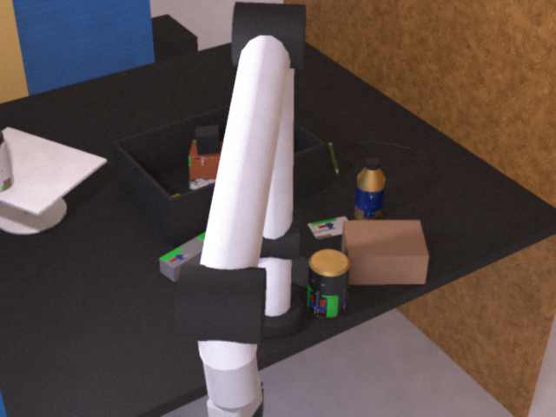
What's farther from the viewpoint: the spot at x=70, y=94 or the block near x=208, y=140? spot at x=70, y=94
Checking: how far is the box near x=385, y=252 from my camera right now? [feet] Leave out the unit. 5.6
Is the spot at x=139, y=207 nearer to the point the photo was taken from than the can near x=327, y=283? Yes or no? no
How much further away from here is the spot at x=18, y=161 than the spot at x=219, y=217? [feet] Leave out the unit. 2.7
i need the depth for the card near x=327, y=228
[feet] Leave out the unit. 6.1
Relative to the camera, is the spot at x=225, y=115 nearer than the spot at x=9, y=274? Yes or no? no
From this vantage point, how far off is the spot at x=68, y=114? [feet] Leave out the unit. 7.3
